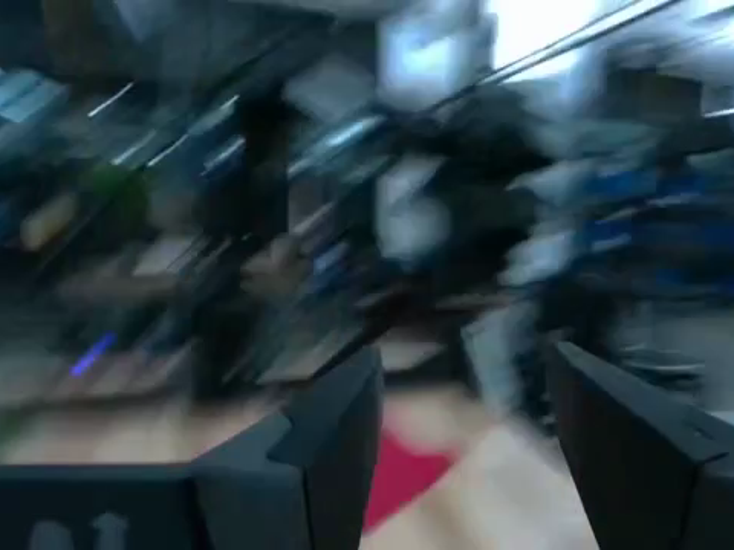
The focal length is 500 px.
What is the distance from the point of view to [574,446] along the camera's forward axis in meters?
0.087

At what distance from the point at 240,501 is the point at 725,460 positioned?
0.177 ft

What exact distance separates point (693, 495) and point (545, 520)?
42.7 cm

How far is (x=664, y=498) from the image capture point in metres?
0.060

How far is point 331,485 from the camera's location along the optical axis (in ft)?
0.222

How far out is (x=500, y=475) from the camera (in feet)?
1.602

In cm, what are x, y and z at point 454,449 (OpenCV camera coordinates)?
(9.7, 19.3, 53.6)

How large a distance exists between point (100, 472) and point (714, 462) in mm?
63

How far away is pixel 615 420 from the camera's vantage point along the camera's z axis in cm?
7.2

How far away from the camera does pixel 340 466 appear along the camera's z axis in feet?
0.238

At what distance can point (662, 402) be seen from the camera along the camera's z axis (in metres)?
0.071

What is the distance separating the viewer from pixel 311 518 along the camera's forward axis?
0.061 m

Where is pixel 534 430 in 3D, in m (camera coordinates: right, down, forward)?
(0.206, 0.191, 0.590)

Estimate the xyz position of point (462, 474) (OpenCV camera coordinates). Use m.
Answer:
(0.097, 0.202, 0.491)

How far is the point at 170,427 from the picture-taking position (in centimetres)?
58.8
